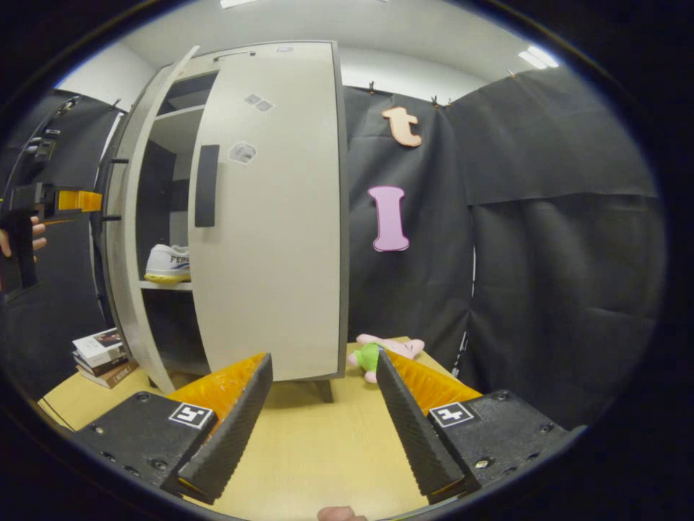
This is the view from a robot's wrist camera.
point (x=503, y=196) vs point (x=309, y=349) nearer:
Point (x=309, y=349)
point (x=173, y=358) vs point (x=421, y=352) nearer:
Point (x=173, y=358)
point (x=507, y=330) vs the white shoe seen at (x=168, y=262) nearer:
The white shoe seen at (x=168, y=262)
